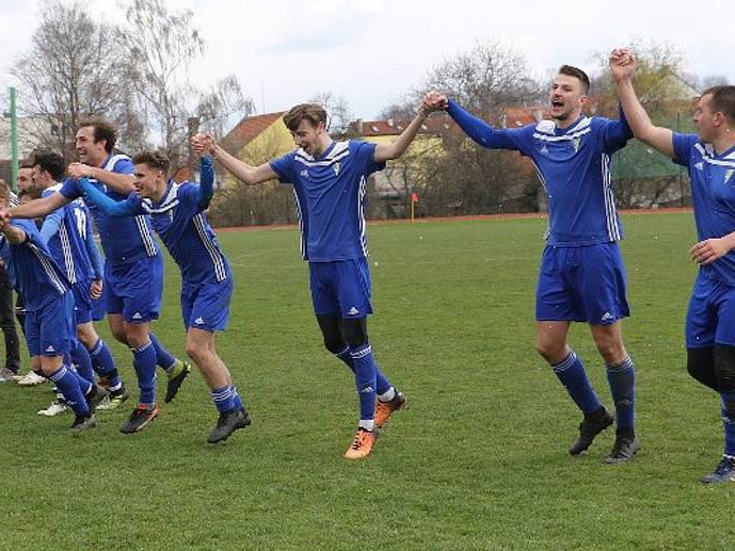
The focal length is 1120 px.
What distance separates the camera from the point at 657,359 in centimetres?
1045

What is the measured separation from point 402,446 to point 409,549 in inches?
89.4

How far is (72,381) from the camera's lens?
27.6 ft

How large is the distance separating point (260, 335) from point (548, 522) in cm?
821

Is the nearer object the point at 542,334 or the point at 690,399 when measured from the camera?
the point at 542,334

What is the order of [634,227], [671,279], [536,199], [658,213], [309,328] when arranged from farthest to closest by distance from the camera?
1. [536,199]
2. [658,213]
3. [634,227]
4. [671,279]
5. [309,328]

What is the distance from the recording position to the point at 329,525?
5.61 metres

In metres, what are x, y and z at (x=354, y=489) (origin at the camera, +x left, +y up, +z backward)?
(0.07, -1.21, -6.34)

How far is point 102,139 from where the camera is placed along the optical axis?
28.3 feet

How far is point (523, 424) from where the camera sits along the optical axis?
26.0ft

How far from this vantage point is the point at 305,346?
40.3 ft

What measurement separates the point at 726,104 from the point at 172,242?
3.85m

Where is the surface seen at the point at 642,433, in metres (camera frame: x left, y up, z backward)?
(-1.84, -1.05, -7.48)

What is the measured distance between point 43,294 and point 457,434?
10.9ft

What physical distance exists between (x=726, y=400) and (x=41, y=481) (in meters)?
4.05

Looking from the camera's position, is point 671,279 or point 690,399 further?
point 671,279

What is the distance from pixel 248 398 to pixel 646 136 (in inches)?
171

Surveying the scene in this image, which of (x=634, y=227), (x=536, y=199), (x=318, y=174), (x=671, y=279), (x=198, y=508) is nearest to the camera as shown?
(x=198, y=508)

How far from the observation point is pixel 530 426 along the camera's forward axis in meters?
7.84

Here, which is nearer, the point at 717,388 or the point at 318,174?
the point at 717,388

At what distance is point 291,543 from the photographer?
5.34 metres

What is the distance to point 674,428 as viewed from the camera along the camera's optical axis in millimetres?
7561

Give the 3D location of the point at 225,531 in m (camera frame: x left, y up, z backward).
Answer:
(0.70, -1.26, -5.58)
